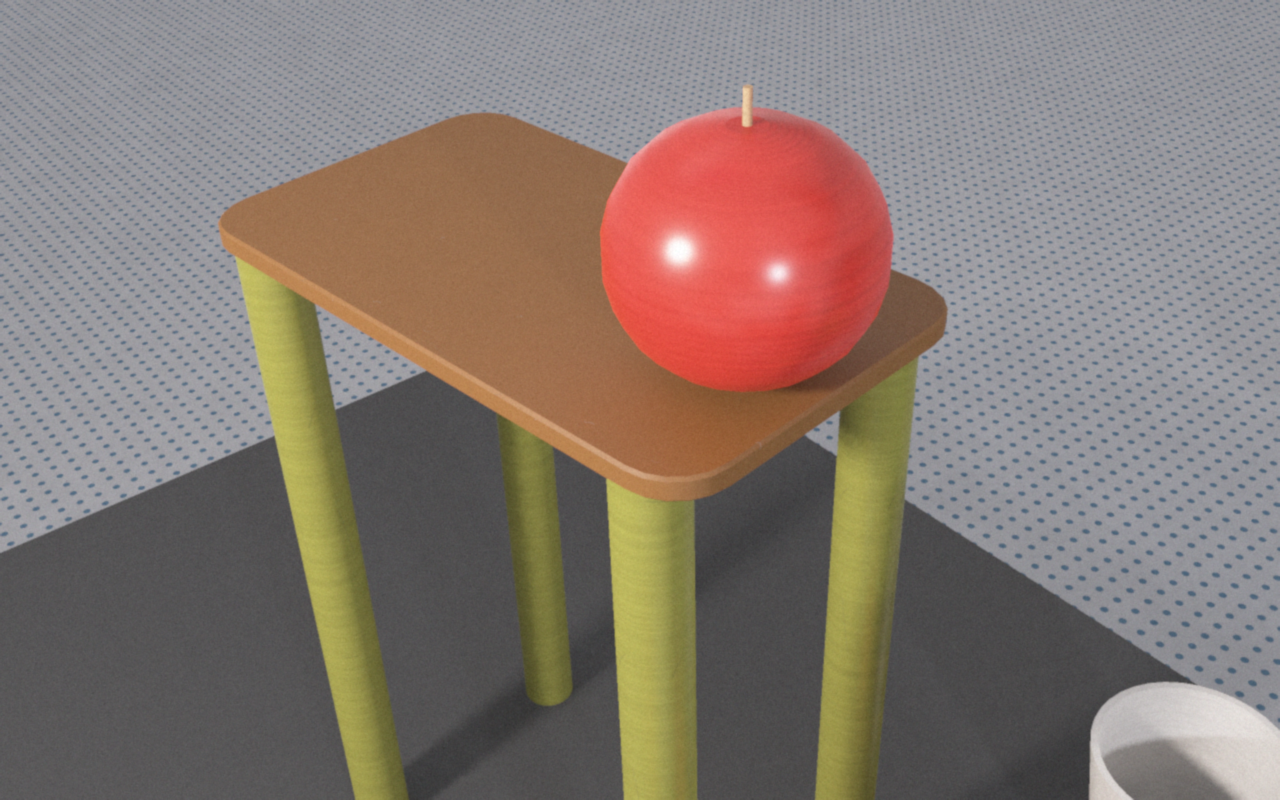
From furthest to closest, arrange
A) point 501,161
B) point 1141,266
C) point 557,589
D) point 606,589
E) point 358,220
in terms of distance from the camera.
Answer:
point 1141,266, point 606,589, point 557,589, point 501,161, point 358,220

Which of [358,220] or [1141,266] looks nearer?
[358,220]

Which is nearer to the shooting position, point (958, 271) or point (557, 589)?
point (557, 589)

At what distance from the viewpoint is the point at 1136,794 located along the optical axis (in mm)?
602

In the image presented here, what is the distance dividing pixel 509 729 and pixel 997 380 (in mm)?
1579

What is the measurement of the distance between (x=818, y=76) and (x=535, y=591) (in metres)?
2.655

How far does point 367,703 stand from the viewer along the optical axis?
1.945 ft

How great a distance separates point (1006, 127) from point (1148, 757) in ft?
8.073

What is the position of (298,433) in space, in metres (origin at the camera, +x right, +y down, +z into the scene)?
(-0.125, 0.012, 0.511)

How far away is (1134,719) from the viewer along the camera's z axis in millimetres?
581

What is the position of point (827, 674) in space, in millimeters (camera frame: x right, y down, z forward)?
(69, 101, 514)

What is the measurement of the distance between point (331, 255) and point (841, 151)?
0.182m

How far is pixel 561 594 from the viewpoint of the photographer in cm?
66.4

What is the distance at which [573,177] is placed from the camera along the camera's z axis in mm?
497

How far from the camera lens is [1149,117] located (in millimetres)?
2904

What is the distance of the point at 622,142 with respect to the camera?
9.452 feet

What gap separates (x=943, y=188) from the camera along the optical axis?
2.666 metres

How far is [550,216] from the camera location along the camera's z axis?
47.3 cm

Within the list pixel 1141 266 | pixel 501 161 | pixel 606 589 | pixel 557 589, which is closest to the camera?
pixel 501 161

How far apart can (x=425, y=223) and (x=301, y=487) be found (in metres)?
0.120

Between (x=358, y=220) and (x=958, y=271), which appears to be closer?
(x=358, y=220)

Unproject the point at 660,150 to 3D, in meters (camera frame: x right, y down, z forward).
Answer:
(0.005, -0.064, 0.357)

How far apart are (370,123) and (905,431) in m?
2.706
